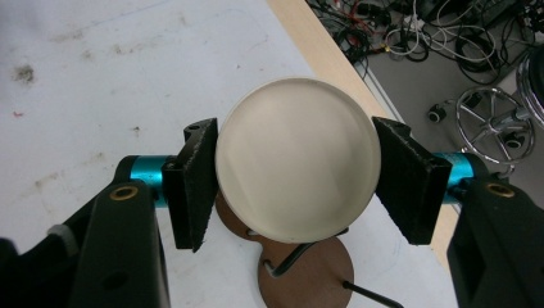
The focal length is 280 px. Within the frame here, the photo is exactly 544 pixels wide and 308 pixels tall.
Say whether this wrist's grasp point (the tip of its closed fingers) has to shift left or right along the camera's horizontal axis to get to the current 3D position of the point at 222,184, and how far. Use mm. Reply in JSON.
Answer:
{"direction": "left", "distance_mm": 26}

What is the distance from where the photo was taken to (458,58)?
1284 millimetres

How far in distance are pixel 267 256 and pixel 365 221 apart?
127 millimetres

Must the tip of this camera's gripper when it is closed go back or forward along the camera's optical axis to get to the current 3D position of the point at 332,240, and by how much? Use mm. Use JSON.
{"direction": "forward", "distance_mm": 204}

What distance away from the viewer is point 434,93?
1228 millimetres

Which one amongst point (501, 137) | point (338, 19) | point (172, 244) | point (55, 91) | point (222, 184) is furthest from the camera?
point (338, 19)

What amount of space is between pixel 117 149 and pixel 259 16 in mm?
274

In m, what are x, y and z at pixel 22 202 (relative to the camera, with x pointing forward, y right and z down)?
(0.301, -0.271, 0.053)

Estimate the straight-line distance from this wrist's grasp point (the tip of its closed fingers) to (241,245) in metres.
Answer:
0.228

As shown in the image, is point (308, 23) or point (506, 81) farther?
point (506, 81)

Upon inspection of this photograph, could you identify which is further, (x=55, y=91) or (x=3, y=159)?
(x=55, y=91)

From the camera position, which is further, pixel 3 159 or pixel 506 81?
pixel 506 81

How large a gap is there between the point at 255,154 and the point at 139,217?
4.5 centimetres

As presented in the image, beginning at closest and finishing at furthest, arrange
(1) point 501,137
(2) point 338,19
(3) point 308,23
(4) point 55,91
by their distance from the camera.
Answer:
(4) point 55,91, (3) point 308,23, (1) point 501,137, (2) point 338,19

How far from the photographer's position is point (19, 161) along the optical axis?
313 mm

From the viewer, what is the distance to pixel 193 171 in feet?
0.267

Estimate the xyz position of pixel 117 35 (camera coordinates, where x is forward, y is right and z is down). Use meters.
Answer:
(0.378, -0.211, -0.161)

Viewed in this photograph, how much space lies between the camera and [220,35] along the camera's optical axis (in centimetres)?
39.7

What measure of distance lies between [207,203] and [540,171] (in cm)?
157.2

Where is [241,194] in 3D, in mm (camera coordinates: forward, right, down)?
(98, -11, 14)

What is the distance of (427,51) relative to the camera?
1293 millimetres

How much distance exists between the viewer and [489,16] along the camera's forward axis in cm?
125.3

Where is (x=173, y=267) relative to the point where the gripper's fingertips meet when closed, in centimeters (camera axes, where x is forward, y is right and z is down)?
(18.6, -11.4, 11.6)

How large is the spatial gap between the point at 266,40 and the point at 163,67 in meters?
0.149

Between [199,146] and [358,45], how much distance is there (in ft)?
4.358

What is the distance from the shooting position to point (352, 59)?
122.7 cm

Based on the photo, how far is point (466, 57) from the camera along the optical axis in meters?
1.282
